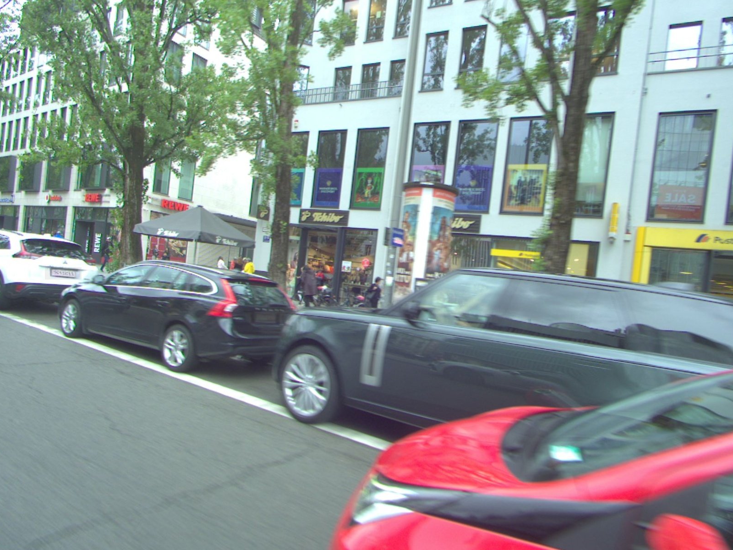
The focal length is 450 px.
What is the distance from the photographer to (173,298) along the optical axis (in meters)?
6.31

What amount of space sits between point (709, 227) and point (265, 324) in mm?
14588

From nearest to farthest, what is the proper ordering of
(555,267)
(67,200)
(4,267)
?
(555,267) → (4,267) → (67,200)

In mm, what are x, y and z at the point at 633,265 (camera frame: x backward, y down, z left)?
(-14974, -311, -8991)

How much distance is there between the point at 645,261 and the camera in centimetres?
1471

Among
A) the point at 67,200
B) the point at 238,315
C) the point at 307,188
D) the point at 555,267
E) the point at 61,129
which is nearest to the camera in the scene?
the point at 238,315

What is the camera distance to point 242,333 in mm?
6241

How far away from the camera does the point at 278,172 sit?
1278 centimetres

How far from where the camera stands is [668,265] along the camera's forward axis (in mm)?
16184

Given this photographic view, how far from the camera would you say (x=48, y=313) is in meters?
10.1

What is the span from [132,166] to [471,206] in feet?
41.9

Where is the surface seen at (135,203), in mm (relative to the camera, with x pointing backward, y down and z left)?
(-17037, -2536, 8548)

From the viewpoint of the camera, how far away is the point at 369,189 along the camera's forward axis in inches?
796

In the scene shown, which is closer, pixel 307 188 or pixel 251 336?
pixel 251 336

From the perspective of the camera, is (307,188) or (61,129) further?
(307,188)

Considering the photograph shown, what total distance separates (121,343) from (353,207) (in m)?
13.8

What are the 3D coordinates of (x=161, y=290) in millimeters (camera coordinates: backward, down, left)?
(-6672, 216, 2980)

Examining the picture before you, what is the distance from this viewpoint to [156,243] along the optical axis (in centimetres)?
3145

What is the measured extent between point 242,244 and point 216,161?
16.0 ft

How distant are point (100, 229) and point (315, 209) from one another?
64.7ft

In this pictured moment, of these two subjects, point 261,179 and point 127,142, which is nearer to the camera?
point 261,179

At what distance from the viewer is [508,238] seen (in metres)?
16.9

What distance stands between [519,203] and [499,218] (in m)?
0.86
